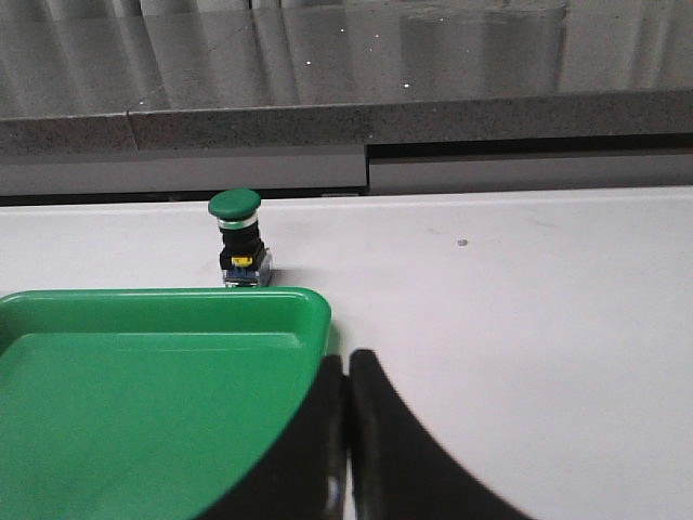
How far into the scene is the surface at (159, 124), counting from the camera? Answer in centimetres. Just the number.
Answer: 51.1
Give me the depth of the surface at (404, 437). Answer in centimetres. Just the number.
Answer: 7.9
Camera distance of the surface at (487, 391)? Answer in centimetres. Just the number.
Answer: 31.9
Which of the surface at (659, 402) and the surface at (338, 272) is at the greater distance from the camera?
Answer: surface at (338, 272)
